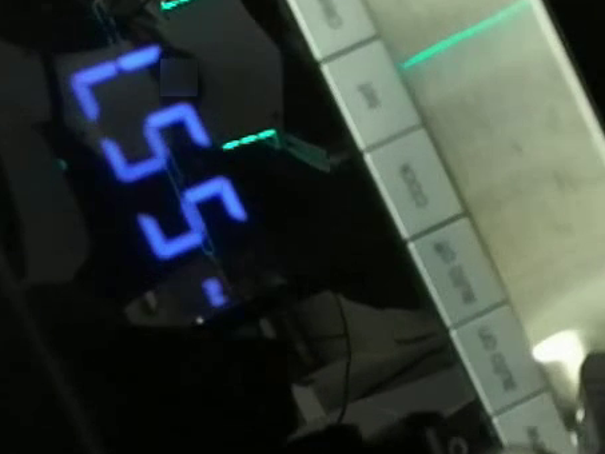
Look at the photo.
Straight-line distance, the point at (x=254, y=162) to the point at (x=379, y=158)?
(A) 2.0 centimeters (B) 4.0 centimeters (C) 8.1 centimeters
A
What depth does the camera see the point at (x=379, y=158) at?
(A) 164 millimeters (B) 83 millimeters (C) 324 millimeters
A
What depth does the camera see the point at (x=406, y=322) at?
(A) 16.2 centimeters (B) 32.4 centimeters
A
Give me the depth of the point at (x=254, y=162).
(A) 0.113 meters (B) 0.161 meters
B
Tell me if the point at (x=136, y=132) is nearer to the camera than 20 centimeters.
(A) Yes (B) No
A
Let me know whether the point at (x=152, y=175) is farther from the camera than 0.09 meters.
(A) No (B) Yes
B
